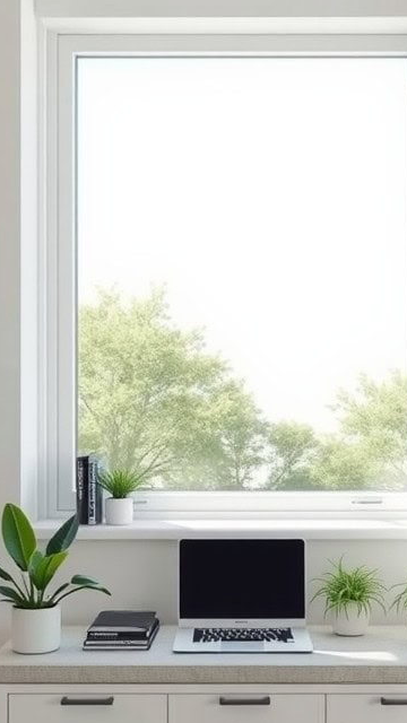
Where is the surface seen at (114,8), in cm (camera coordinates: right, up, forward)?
(-28, 110, 344)

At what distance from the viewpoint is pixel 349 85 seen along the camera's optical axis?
3.56 metres

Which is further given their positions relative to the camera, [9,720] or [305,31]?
[305,31]

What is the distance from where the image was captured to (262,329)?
11.6 ft

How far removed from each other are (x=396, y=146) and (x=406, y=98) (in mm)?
156

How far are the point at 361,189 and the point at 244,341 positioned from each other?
0.63m

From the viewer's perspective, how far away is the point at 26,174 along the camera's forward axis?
11.1 ft

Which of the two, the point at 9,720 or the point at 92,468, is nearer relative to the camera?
the point at 9,720

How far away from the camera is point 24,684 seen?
110 inches

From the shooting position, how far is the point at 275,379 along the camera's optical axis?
3.52 meters

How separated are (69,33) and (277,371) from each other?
1.29 m

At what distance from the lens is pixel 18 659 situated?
9.38 ft

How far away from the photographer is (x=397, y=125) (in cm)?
356

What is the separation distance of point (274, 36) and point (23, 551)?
1.83 m

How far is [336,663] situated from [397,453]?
0.92 metres

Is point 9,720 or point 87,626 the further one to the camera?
point 87,626

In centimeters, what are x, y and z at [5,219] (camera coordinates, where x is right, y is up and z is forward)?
(-60, 43, 333)

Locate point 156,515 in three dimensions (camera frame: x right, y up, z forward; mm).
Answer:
(-153, -502, 3478)

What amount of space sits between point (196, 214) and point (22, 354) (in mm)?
753

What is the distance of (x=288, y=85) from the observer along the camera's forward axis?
3571 mm

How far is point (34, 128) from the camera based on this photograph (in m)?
3.51
